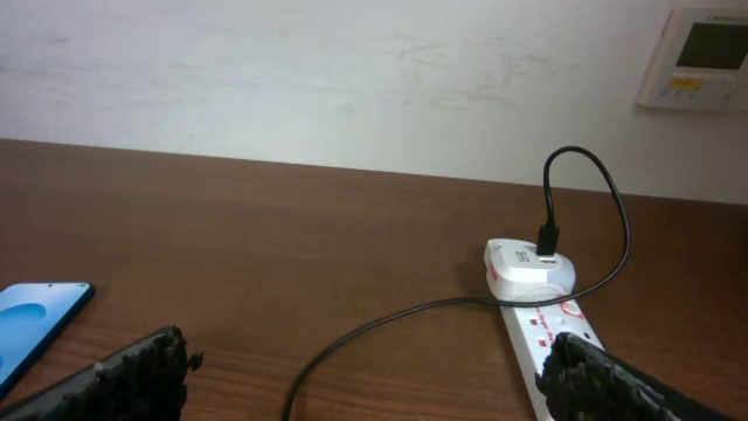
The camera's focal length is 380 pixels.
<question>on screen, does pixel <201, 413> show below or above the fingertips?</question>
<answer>below</answer>
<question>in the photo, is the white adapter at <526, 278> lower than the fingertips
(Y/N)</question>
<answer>N</answer>
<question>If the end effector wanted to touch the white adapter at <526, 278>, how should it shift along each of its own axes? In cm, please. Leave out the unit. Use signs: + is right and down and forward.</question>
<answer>[13.1, 11.5, 19.6]</answer>
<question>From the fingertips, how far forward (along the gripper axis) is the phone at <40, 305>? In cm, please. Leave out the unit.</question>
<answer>18.2</answer>
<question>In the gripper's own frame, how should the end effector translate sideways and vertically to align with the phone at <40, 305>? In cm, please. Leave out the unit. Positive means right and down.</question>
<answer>[-28.1, 13.6]</answer>
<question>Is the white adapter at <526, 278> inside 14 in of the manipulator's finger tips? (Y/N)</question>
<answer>Y</answer>
